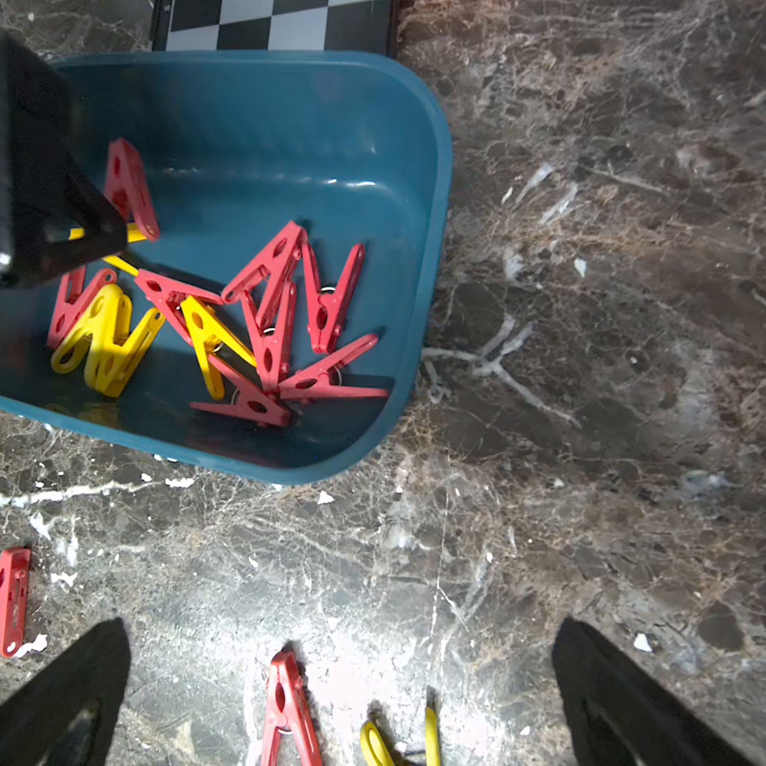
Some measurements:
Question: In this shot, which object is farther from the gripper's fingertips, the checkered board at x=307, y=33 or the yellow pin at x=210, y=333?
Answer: The checkered board

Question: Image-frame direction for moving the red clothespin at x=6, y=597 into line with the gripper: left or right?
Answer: Right

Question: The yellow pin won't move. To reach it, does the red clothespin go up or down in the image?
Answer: Up

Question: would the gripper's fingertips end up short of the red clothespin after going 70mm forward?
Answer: Yep

